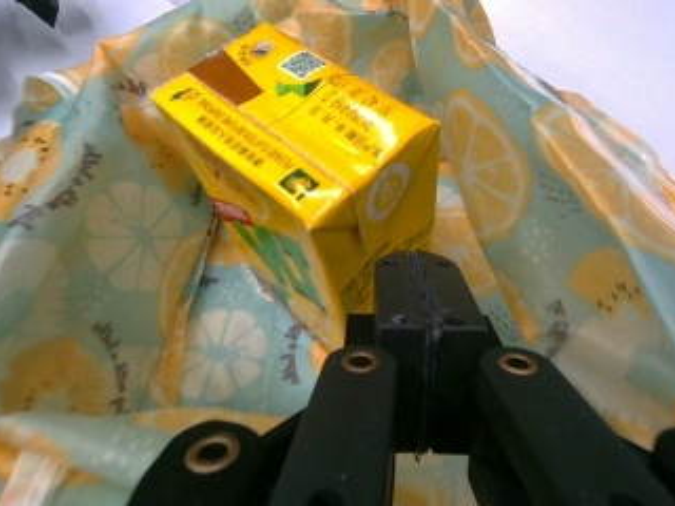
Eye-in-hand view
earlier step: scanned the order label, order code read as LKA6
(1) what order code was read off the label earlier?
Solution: it was LKA6
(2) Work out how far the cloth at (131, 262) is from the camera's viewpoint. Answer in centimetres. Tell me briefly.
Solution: The camera is separated from the cloth at (131, 262) by 17.2 centimeters.
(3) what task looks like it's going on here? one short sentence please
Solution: the gripper seems to be putting a yellow carton into a fabric bag or taking it out.
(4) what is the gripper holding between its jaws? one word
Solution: nothing
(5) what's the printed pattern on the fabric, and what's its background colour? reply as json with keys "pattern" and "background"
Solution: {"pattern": "fruit slices", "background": "light blue-green"}
